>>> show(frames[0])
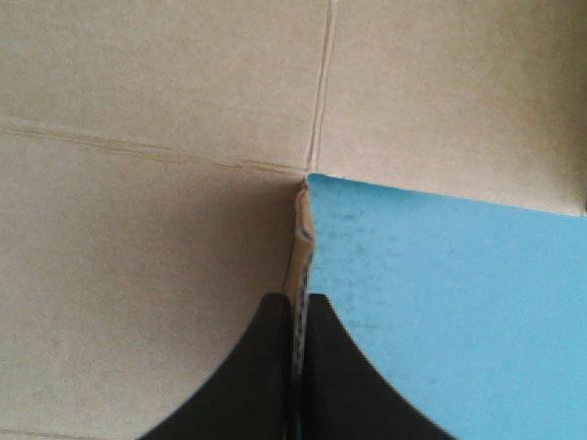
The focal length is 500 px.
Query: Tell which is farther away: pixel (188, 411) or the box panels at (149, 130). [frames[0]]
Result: the box panels at (149, 130)
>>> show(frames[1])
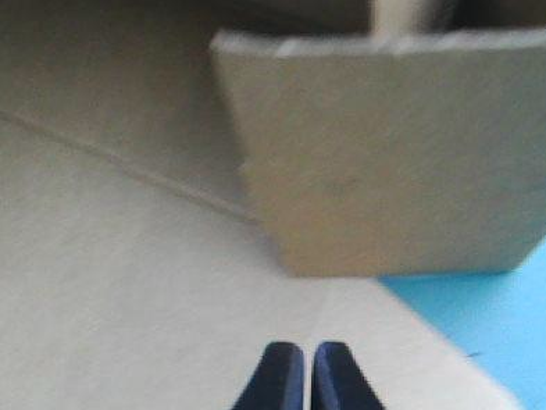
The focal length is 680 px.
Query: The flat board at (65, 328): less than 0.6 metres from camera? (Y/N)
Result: Y
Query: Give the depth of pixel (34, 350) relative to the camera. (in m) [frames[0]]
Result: 0.20 metres
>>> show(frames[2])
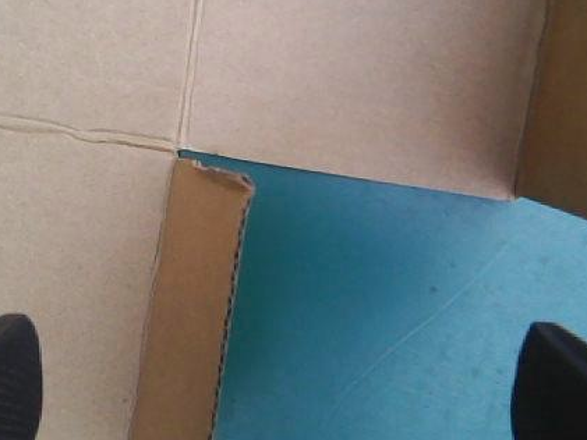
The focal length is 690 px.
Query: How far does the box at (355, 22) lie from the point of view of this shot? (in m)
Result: 0.21 metres
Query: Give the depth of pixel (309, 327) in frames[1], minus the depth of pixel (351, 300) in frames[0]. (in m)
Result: 0.06 metres
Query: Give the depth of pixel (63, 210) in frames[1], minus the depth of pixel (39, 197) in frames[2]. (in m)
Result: 0.11 metres
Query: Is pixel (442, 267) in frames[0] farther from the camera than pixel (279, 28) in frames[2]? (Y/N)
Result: Y
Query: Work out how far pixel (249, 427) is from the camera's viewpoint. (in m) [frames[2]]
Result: 0.22 metres
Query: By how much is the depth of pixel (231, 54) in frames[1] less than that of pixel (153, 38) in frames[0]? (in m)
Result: 0.05 metres
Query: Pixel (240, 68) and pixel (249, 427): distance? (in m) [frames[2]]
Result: 0.11 metres
